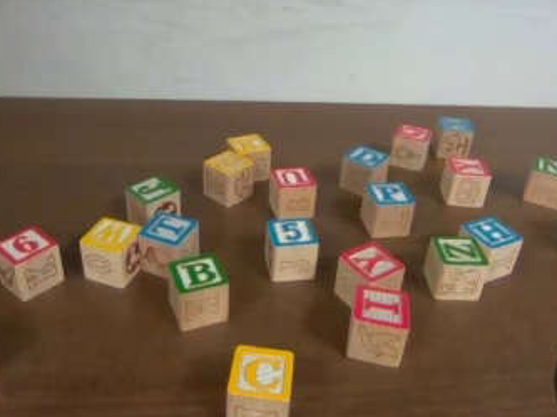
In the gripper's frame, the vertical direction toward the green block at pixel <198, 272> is down.
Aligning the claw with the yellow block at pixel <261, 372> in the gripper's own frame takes 0.003 metres to the right and 0.131 metres down.
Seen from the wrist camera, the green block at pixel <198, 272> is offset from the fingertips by 0.034 metres to the left.
